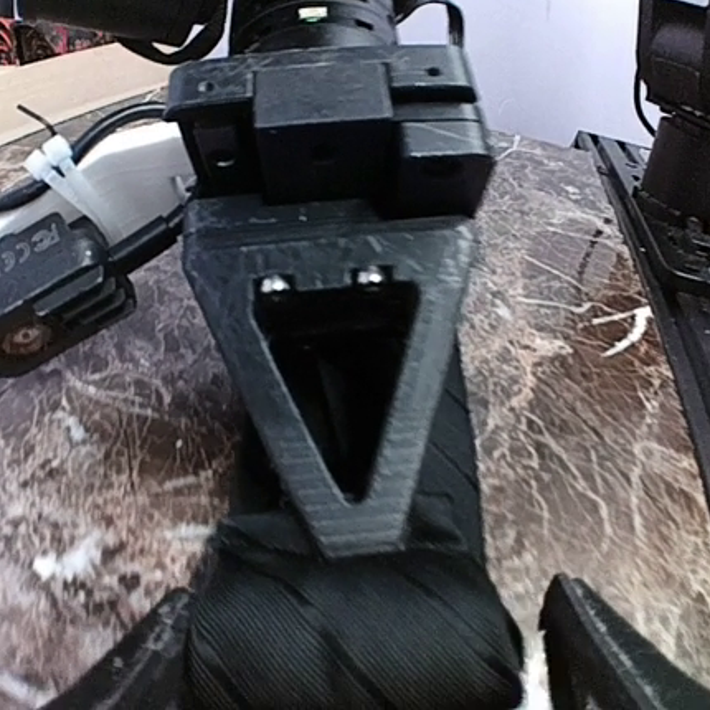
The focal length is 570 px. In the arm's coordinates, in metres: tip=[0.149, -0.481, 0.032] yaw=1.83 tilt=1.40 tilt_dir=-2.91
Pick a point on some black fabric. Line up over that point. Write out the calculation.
Black fabric: at (410, 628)
Going straight down, the gripper lands at: (379, 616)
Gap right in the picture ≈ 0.004 m
Gap up in the picture ≈ -0.006 m
Picture right, in the arm's axes = (cos(yaw), sin(yaw)) = (cos(1.83), sin(1.83)) = (-0.256, 0.967)
Picture up, in the arm's axes = (-sin(yaw), cos(yaw)) = (-0.967, -0.256)
Move = gap right * picture right + gap up * picture up = 0.004 * (-0.256, 0.967) + (-0.006) * (-0.967, -0.256) = (0.005, 0.005) m
New position = tip + move = (0.149, -0.481) + (0.005, 0.005) = (0.154, -0.476) m
Length of the move = sqrt(0.005^2 + 0.005^2) = 0.007 m
Lined up before moving (within 0.02 m)? 0.007 < 0.02, so yes
